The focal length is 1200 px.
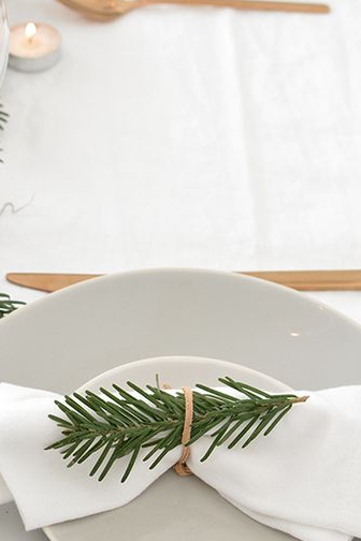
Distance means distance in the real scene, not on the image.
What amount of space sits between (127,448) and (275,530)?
0.31ft

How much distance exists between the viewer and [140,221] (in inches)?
34.2

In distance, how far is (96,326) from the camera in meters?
0.74

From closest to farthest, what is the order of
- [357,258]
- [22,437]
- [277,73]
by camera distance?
1. [22,437]
2. [357,258]
3. [277,73]

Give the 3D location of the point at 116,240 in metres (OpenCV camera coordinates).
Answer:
(-0.05, -0.02, 0.85)

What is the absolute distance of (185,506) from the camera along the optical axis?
25.8 inches

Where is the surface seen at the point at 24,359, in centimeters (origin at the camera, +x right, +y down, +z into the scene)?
(-9, 5, 71)

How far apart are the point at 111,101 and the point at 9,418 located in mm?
406

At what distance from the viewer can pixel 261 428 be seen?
64 cm

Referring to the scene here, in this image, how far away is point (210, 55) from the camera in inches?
40.0

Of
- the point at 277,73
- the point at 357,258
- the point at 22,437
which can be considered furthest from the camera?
the point at 277,73

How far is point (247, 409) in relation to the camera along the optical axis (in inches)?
25.1

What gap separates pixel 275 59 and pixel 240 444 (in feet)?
1.51

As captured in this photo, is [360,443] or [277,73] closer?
[360,443]

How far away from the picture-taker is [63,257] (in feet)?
2.75

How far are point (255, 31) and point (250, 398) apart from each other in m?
0.49

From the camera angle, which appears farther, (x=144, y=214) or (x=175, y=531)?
(x=144, y=214)

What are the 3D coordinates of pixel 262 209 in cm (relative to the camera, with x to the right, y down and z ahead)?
(6, -4, 88)

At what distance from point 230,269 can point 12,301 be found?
17 cm

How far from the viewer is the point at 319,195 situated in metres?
0.90

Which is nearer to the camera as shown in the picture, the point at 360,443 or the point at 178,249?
the point at 360,443

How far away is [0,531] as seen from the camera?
0.63 meters

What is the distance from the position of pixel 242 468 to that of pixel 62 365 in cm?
14
